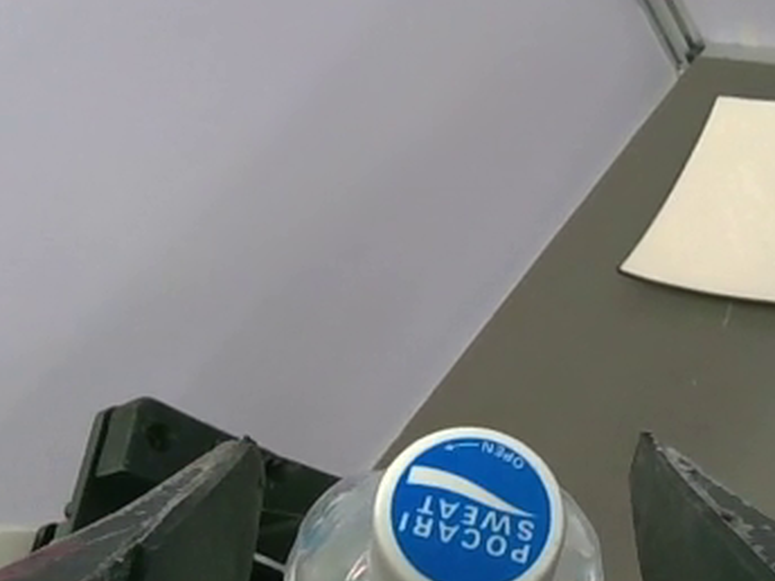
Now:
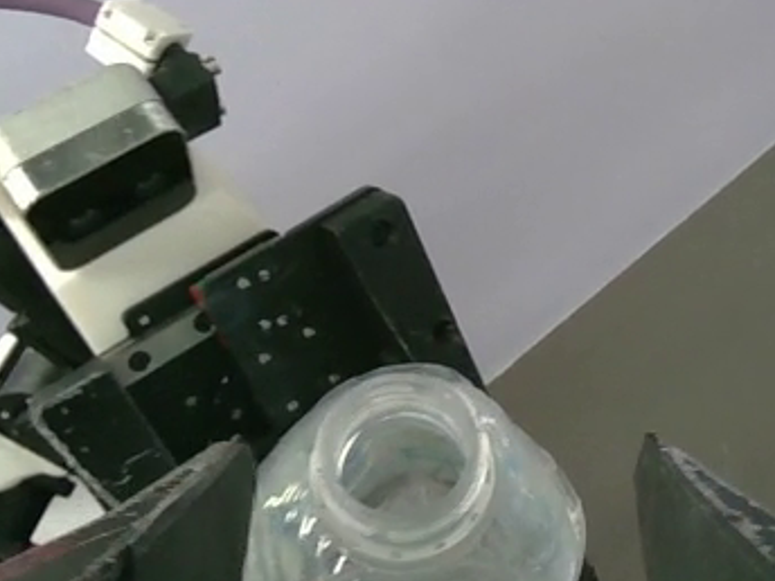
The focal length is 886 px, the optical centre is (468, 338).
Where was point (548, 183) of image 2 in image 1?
[354, 311]
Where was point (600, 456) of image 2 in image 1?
hidden
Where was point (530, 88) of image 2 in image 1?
[319, 227]
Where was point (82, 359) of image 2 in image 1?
out of view
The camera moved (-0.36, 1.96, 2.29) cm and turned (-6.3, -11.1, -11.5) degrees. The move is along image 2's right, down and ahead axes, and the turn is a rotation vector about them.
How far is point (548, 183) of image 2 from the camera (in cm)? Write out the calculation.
Same point in image 1: (354, 311)
Lens distortion: small
With the camera's turn undone = (354, 311) rotated by (6.3, 11.1, 11.5) degrees = (543, 208)
Parallax in y = 208 − 183 = 25 px
Pixels from centre = 208 − 338 = -130 px
Depth = (focal length × move down − pixels from centre × move ahead) / parallax = (886 × 1.96 − (-130) × 2.29) / 25 = (1736.56 − (-297.7)) / 25 = 2034.26 / 25 = 81.4 cm
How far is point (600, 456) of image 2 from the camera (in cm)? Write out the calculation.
Same point in image 1: hidden, so can't triangulate
Depth by eye ≈ 71.4 cm
